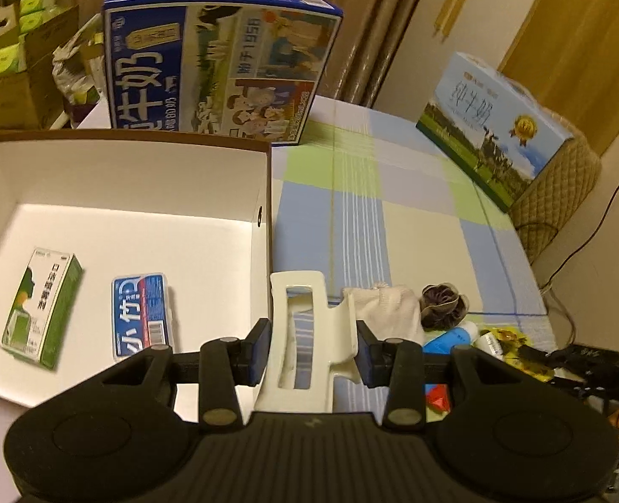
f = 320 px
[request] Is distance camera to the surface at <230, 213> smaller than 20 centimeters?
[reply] no
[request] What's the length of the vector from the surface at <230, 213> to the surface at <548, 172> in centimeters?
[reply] Close to 82.4 centimeters.
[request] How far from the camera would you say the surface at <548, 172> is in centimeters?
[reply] Estimated at 66.2 centimeters.
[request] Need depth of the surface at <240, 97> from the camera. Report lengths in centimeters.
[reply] I'd estimate 36.6 centimeters.
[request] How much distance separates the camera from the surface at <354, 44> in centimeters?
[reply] 117.2 centimeters or so.
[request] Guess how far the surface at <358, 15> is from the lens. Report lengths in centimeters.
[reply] Approximately 107.1 centimeters.
